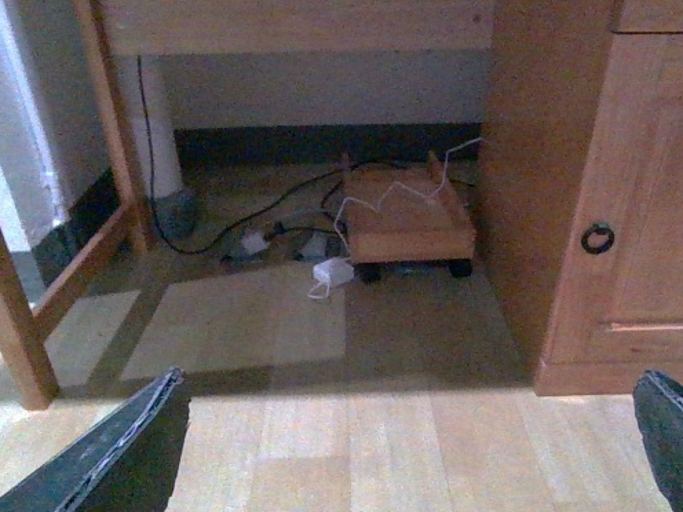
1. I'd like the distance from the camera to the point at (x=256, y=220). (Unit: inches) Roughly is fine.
54 in
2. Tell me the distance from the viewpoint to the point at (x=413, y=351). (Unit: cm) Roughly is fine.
94 cm
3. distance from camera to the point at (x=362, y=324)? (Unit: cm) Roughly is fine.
101 cm
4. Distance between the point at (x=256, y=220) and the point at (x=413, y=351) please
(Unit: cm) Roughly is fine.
59 cm
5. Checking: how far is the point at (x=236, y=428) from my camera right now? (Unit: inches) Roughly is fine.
32 in
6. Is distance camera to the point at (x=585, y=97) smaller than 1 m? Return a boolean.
True
